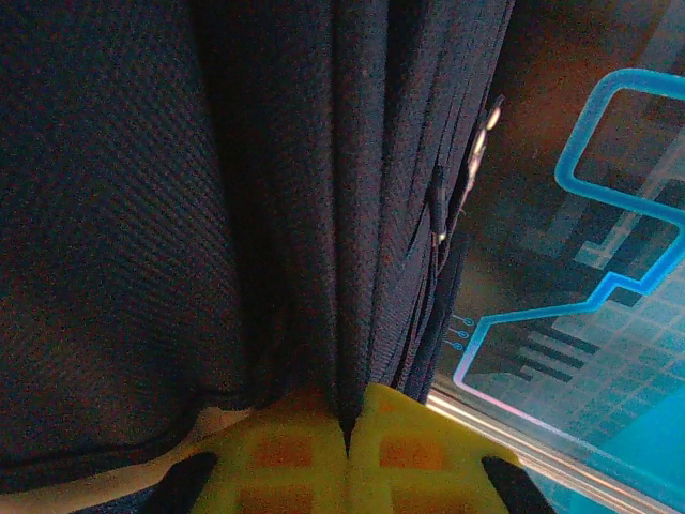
[INFO] depth of the point at column 238, row 467: 6.0 cm
[INFO] closer one (the point at column 391, row 393, the point at column 531, row 53): the point at column 391, row 393
[INFO] depth to the point at column 195, row 275: 6.4 cm
[INFO] deeper of the point at column 614, row 351 and the point at column 254, row 287: the point at column 614, row 351
